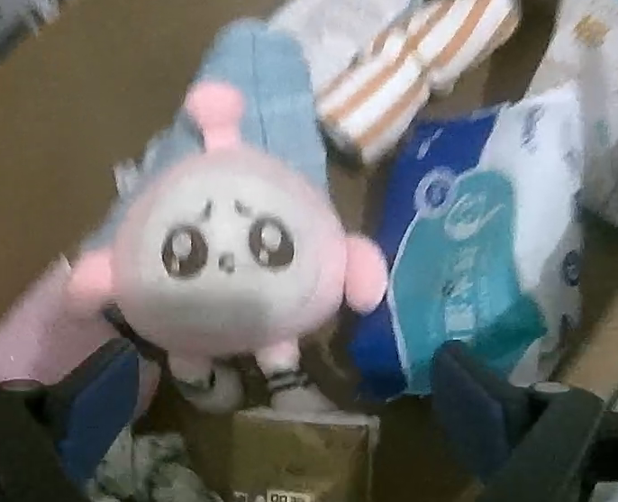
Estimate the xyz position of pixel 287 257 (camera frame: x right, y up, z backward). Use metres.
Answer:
(-0.008, -0.002, -0.262)

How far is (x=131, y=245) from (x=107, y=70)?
0.446 feet

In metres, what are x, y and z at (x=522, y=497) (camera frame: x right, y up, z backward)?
(0.024, -0.028, -0.070)

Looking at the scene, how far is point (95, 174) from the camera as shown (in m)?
0.371

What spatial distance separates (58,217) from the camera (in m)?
0.359

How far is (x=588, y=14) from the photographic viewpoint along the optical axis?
0.976ft

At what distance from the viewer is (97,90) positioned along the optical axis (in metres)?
0.352

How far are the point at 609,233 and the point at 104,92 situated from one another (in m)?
0.275

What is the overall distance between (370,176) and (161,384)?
0.146 meters

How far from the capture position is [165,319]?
0.263m

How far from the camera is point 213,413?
302 millimetres

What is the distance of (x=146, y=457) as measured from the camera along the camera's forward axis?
287mm

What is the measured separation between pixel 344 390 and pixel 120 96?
0.674ft

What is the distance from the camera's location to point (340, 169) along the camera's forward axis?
0.345 metres

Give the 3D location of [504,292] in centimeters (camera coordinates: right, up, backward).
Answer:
(7.7, -1.6, -25.8)

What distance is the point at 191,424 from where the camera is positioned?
306mm
